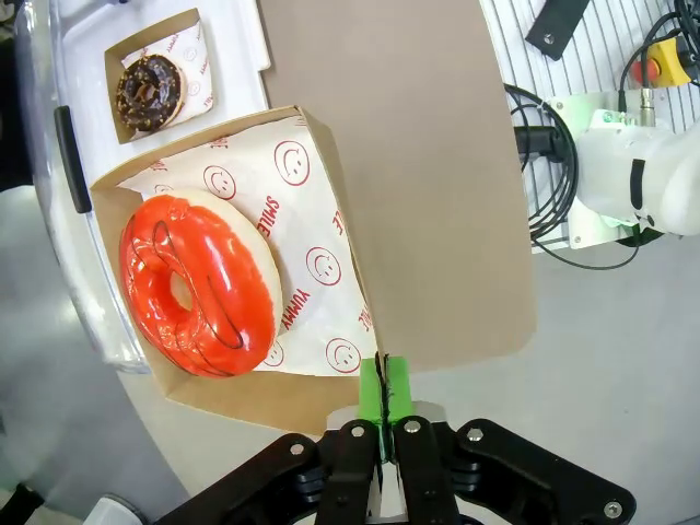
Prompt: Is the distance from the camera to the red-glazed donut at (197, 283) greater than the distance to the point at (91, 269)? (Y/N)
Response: N

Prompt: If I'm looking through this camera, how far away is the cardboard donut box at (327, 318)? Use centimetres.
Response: 18.3 cm

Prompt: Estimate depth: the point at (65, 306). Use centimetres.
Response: 161.3 cm

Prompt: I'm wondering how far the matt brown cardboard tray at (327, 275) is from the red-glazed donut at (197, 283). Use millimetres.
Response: 55 mm

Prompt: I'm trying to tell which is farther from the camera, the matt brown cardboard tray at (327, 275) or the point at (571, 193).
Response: The point at (571, 193)

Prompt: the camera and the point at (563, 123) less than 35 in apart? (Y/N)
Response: Y

